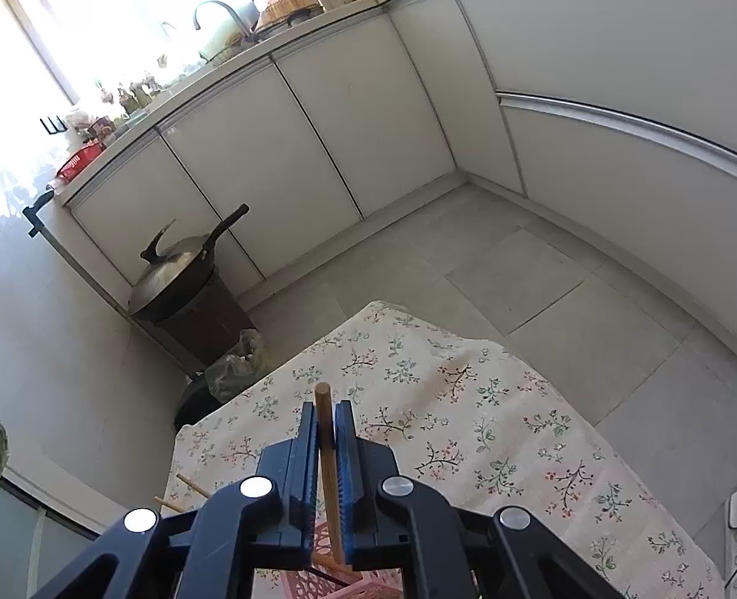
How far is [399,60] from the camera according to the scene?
40.73 inches

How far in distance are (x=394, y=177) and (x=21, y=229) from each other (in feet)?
3.86

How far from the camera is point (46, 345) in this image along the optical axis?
1.928 ft

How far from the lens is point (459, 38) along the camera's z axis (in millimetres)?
762

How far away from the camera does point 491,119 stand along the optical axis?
0.91 metres

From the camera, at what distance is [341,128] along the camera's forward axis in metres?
1.10

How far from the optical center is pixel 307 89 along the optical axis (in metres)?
1.00

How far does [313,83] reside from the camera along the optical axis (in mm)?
997

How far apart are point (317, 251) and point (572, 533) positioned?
1168 millimetres

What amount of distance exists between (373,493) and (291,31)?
3.880ft

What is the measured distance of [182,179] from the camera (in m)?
1.00

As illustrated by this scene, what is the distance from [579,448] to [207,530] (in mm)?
381

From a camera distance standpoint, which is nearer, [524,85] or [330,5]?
[524,85]

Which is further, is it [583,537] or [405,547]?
[583,537]

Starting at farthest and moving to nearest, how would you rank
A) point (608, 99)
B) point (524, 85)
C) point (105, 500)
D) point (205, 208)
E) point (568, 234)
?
point (205, 208), point (568, 234), point (524, 85), point (608, 99), point (105, 500)

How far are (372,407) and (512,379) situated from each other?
0.18m

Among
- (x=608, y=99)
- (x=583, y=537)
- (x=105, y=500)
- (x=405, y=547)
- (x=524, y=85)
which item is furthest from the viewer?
(x=524, y=85)

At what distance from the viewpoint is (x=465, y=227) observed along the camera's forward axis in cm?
117.3

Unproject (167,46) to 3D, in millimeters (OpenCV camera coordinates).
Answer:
(-845, -1155, 1203)

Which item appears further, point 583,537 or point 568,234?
point 568,234

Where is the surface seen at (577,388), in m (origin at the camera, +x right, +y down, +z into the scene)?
(0.410, 0.163, 0.630)

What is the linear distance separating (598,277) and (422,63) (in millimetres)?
812

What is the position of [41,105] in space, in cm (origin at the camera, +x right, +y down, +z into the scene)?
(-127.6, -83.1, 91.1)
